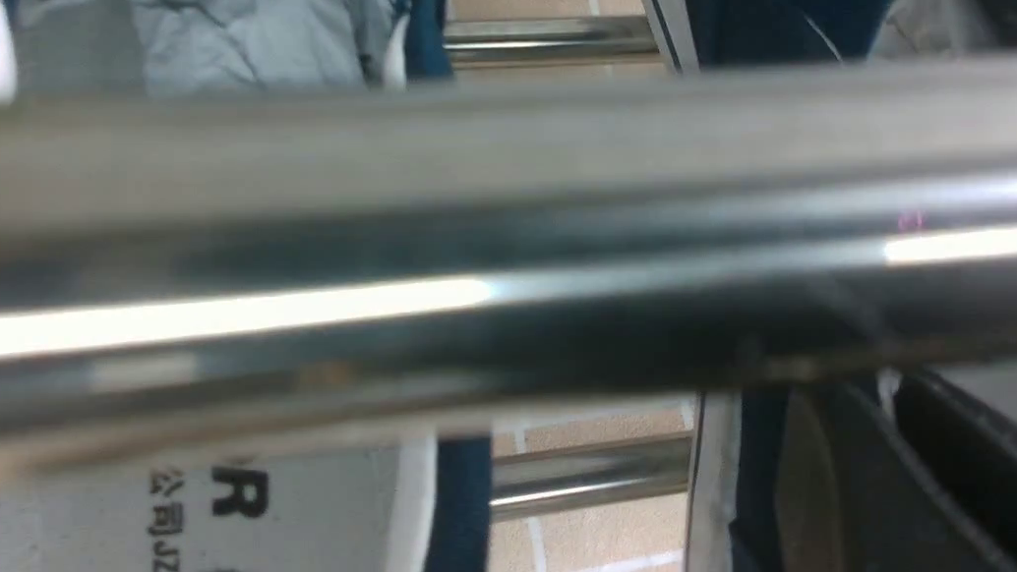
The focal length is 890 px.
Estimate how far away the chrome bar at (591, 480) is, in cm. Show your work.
Physical size ≈ 1.5 cm
Edges: (587, 447), (595, 505)
Size in pixels = √((595 - 587)² + (505 - 447)²) = 59 px
Depth = focal length · physical size / size in pixels = 890 · 1.5 / 59 = 22.6 cm
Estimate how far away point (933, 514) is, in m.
0.087
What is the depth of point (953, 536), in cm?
8.6
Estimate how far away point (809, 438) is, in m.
0.106
